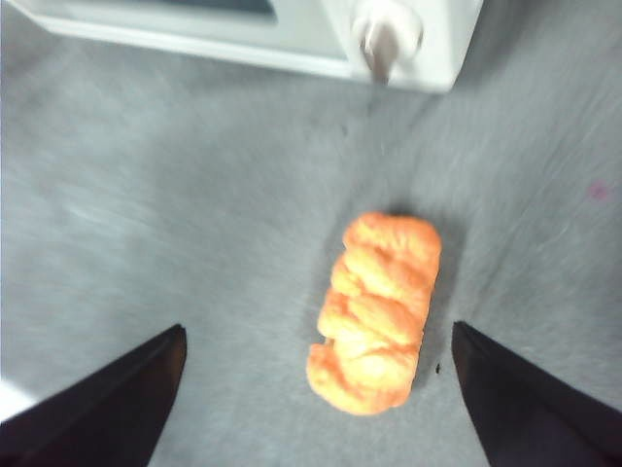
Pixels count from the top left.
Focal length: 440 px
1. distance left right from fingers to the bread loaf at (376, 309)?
2.9 cm right
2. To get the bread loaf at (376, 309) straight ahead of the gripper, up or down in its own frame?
Down
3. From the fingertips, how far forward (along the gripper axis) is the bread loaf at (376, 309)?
About 9.2 cm
